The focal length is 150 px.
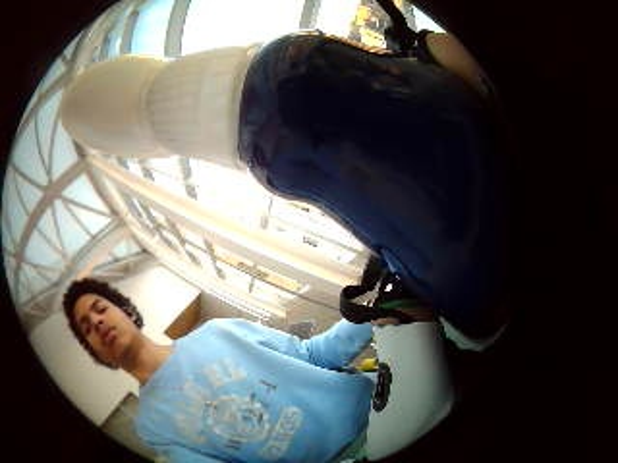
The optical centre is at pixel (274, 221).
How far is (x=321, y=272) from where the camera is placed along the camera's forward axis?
1370 millimetres

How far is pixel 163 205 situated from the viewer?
1438mm

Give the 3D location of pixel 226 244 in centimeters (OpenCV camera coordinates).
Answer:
(-46.7, 22.5, 143.9)

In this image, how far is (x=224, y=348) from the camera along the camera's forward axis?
9.90 inches

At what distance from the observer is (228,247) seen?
1.47 m

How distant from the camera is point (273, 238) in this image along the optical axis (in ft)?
4.96

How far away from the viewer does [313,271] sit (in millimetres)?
1370

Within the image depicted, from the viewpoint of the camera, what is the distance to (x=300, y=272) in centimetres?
135.7

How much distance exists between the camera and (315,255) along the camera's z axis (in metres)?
1.47

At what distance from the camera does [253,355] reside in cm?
24.0
